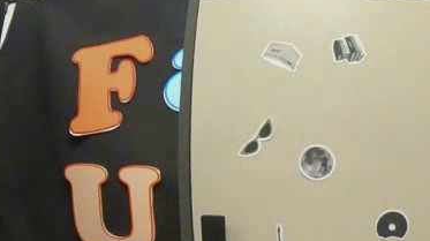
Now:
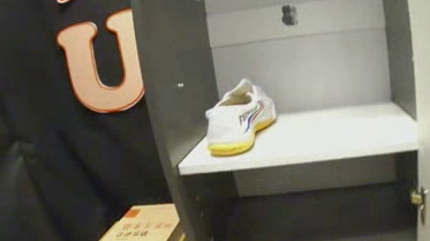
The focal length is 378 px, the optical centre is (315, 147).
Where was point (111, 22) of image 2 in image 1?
[123, 173]
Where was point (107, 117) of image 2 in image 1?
out of view
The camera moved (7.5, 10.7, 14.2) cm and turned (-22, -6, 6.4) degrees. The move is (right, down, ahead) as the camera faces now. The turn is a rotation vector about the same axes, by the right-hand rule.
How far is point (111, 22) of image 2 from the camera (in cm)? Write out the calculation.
In image 1: (123, 173)
Lens distortion: too large to triangulate
Depth by eye ≈ 77.4 cm
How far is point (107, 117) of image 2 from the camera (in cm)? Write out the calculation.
In image 1: out of view, so can't triangulate
Depth by eye ≈ 84.8 cm
